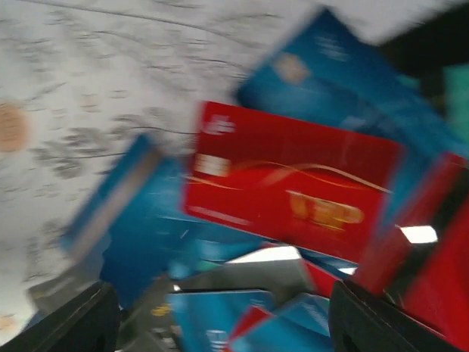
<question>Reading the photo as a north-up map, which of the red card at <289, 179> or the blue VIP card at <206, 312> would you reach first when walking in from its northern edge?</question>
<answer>the red card</answer>
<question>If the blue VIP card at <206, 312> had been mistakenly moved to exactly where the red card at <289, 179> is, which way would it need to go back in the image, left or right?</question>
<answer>left</answer>
